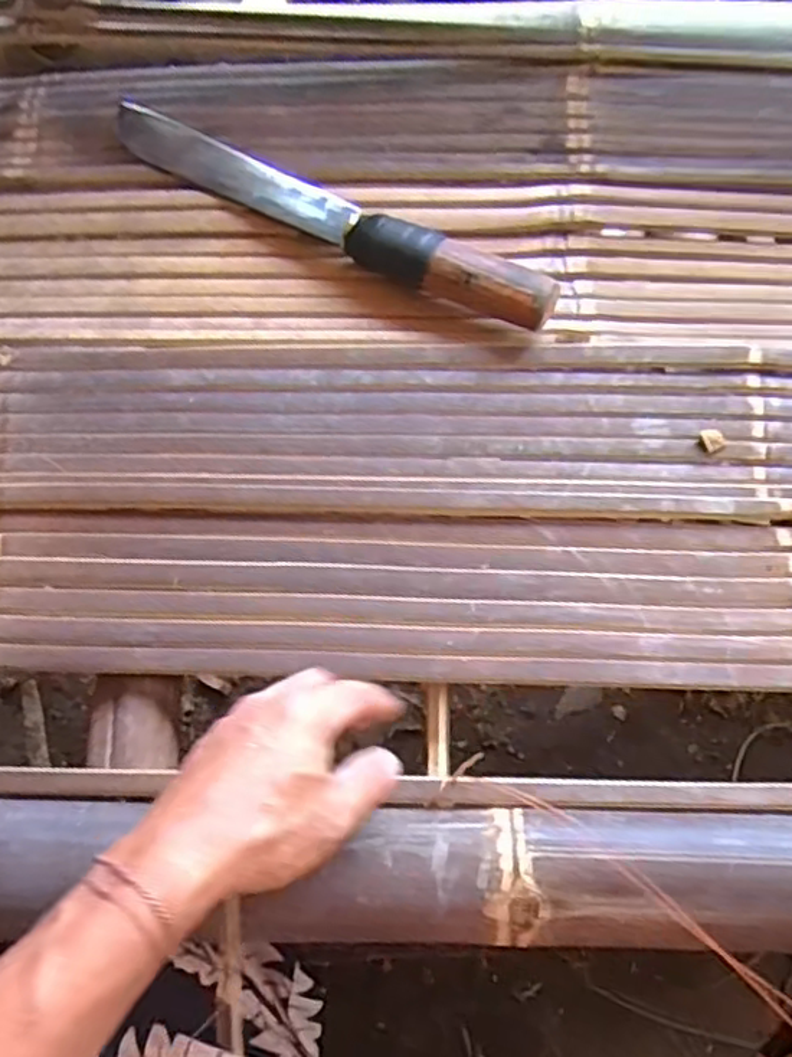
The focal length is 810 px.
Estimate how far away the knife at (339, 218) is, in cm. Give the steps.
Edge pixels: (117, 131), (553, 314)
Real span parallel to the image plane ≈ 31.3 cm
Apparent span = sqrt((553 - 117)^2 + (314 - 131)^2) = 473 px
Distance from the camera = focal length * real span / apparent span = 810 * 31.3 / 473 = 53.6 cm
